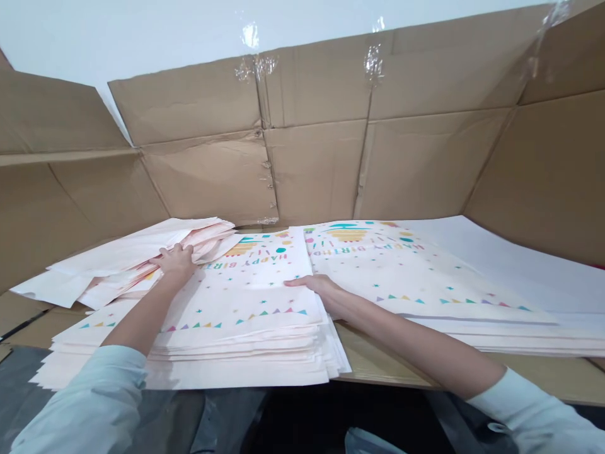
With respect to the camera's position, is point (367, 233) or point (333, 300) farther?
point (367, 233)

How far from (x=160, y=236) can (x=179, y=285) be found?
26.8 centimetres

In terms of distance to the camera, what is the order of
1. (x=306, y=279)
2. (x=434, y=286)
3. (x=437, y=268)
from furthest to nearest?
(x=437, y=268), (x=434, y=286), (x=306, y=279)

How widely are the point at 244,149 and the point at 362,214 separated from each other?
516mm

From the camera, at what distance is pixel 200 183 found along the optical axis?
0.655 meters

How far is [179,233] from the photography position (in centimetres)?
52.1

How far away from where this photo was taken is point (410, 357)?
26.9 centimetres

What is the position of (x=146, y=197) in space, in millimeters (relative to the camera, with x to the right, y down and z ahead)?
(-584, -148, 644)

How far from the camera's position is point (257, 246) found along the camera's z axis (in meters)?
0.594

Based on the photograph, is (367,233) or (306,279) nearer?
(306,279)

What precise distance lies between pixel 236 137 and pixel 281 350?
2.243 feet

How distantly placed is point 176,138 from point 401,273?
31.09 inches

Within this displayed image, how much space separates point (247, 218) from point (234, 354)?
1.920ft

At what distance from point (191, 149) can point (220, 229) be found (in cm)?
36.5

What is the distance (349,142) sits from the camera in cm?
62.4

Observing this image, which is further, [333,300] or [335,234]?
[335,234]

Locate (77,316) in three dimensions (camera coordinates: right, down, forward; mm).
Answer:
(-459, 244, 326)

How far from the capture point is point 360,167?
26.51 inches

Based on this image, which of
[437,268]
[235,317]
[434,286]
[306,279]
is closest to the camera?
[235,317]

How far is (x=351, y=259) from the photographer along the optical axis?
53.3cm

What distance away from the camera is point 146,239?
49.1 cm

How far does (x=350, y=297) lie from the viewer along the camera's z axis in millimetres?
316

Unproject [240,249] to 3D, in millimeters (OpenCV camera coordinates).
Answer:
(-193, 94, 584)
